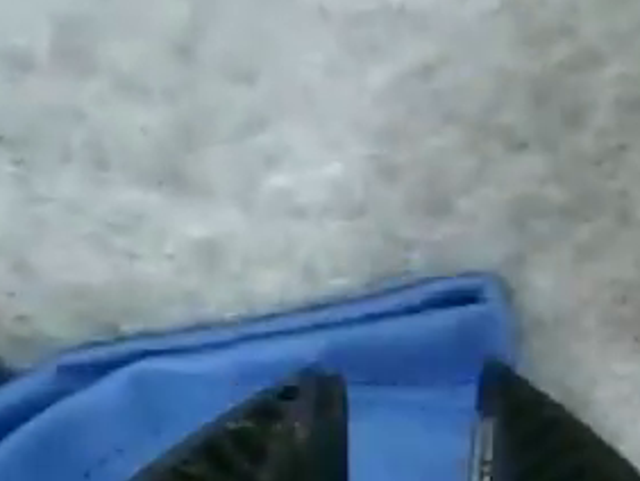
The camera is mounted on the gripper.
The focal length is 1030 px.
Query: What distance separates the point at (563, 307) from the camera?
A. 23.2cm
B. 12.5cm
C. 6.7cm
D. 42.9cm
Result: B
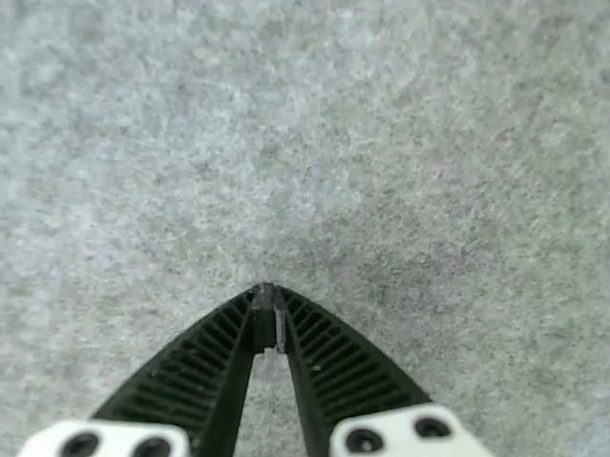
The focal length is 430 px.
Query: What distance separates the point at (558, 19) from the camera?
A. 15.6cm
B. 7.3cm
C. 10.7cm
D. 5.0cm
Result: C
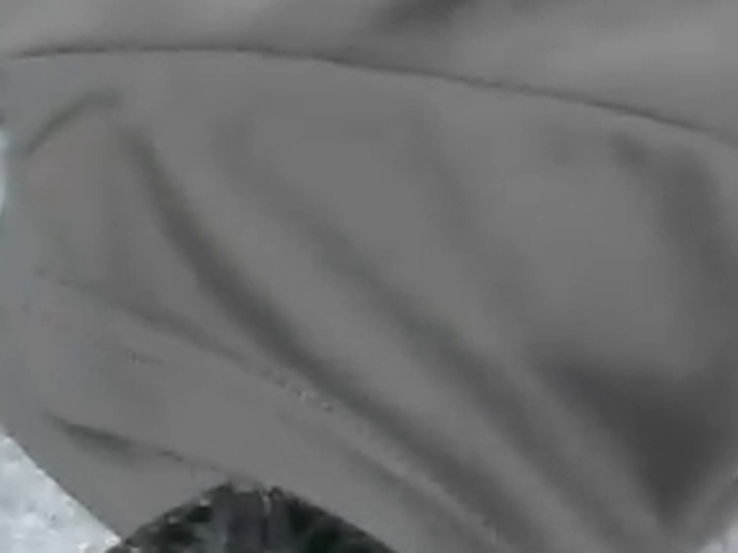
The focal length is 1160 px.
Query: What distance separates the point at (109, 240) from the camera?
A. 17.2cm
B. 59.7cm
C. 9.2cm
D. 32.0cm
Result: A
